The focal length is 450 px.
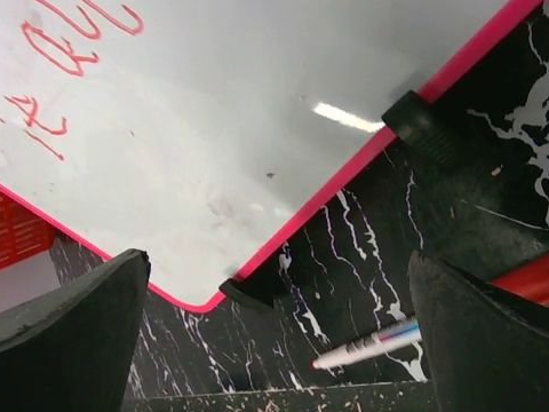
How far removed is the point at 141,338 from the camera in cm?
52.2

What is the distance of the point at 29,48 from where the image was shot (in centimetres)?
19.3

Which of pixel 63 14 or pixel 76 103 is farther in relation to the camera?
pixel 76 103

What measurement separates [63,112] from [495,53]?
18.7 centimetres

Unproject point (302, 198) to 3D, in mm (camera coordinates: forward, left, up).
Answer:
(192, -12, 3)

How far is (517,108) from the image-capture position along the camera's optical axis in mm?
146

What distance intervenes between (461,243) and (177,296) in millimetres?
197

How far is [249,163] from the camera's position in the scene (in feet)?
0.621

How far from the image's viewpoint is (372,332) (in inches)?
9.00

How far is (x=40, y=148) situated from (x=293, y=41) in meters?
0.167

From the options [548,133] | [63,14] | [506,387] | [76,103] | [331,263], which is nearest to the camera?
[506,387]

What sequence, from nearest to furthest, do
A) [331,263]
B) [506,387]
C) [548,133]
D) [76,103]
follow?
1. [506,387]
2. [548,133]
3. [76,103]
4. [331,263]

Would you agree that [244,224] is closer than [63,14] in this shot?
No

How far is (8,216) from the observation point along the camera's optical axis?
25.09 inches

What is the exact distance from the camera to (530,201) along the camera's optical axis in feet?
0.495

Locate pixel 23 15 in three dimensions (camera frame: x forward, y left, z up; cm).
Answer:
(18.1, 10.1, 7.7)

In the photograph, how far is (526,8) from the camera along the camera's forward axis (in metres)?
0.112

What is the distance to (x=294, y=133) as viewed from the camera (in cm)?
17.0

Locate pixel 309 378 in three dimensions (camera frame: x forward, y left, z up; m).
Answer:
(0.281, -0.022, -0.109)

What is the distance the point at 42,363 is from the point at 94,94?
142 millimetres

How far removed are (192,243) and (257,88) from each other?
116 millimetres

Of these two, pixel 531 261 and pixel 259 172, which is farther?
pixel 259 172

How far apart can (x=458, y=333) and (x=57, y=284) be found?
84.3cm
